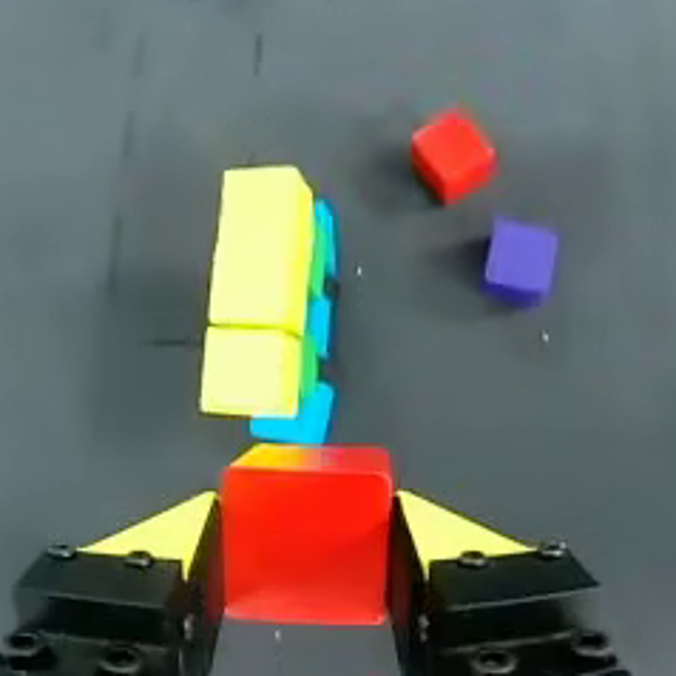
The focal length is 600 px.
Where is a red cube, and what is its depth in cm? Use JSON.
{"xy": [455, 160], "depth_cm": 27.9}
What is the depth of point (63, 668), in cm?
6.4
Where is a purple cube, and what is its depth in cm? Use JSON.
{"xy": [518, 268], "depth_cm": 26.0}
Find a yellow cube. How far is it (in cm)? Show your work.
Position in the image: (248, 362)
Endpoints: (202, 369), (298, 376)
Size in pixels = √((298 - 202)² + (376 - 369)²) = 96 px
Actual size ≈ 3.6 cm
Distance from the camera = focal length × actual size / size in pixels = 600 × 3.6 / 96 = 22.5 cm
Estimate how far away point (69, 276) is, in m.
0.347
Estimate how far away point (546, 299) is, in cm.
28.3
